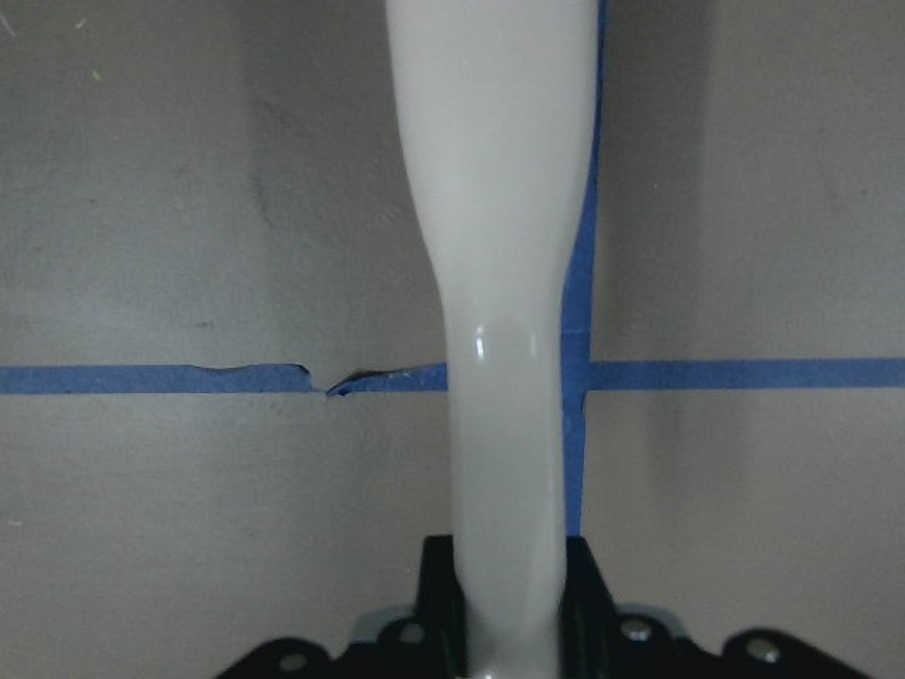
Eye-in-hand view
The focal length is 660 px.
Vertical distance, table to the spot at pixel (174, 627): 0.0 cm
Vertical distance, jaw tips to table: 6.2 cm
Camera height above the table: 19.1 cm
